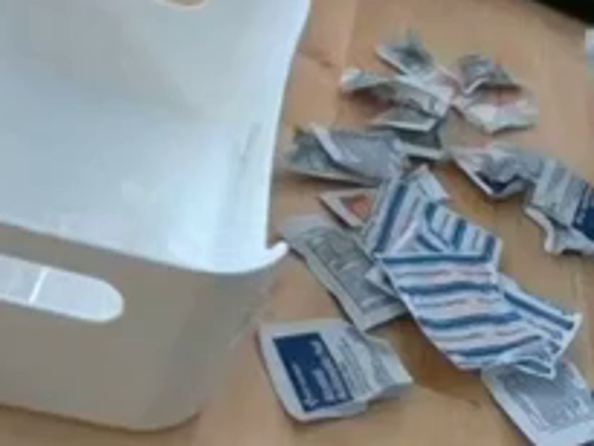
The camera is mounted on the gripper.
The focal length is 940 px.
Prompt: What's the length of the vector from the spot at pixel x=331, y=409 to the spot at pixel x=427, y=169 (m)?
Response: Approximately 0.166m.

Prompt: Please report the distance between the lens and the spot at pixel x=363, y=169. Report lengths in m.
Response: Approximately 0.448m.

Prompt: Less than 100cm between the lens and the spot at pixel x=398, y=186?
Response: Yes.

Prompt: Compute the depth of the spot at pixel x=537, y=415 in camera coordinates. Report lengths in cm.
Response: Approximately 35.6cm.

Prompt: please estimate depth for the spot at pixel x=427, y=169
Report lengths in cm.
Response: Approximately 46.2cm.

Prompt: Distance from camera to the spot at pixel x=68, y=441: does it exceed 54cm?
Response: No.

